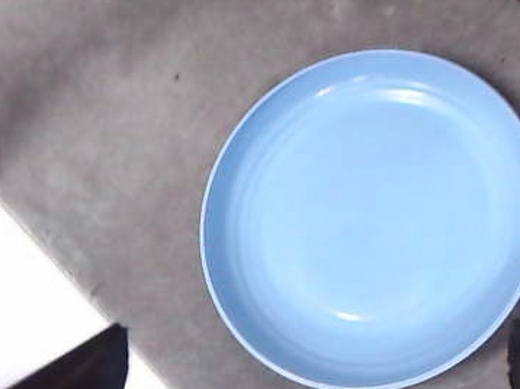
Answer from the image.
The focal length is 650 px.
Q: In this picture, the blue plate seen at (375, 206) is left of the gripper or right? Format: JSON
A: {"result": "right"}
Q: How much approach distance remains between the fingertips and the blue plate seen at (375, 206)? In centimeters, please. Format: JSON
A: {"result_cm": 25.0}
